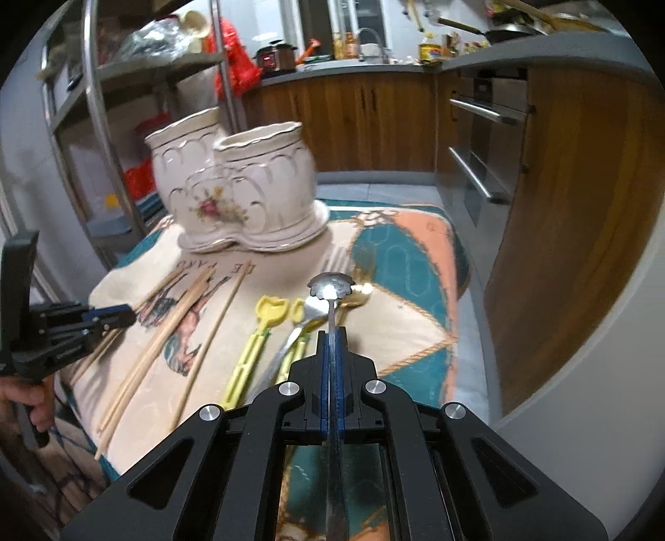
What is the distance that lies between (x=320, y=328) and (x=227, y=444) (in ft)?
0.39

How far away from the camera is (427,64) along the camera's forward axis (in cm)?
95.6

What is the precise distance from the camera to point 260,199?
0.20 meters

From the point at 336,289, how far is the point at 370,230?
141mm

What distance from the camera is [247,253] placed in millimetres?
263

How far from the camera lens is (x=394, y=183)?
5.109 feet

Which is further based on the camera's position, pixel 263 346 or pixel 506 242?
pixel 506 242

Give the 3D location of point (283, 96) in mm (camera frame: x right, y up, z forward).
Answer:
(-301, 1098, 1277)

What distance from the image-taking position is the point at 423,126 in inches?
49.55

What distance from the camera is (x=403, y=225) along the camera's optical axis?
26.0cm

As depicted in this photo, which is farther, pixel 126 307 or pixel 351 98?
pixel 351 98

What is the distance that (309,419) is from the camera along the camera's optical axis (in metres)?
0.07

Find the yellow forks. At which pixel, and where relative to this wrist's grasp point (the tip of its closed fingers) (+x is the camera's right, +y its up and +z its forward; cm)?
(249,353), offset (-5.8, -1.7, 3.4)

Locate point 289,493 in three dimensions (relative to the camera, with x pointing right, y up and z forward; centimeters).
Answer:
(-2.2, -11.4, 9.7)

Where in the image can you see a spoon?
[331,287]

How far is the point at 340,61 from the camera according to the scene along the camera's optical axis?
1454 millimetres

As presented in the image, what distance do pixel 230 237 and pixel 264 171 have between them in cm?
9.1

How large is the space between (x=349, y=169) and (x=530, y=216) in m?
1.33

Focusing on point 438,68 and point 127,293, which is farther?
point 438,68
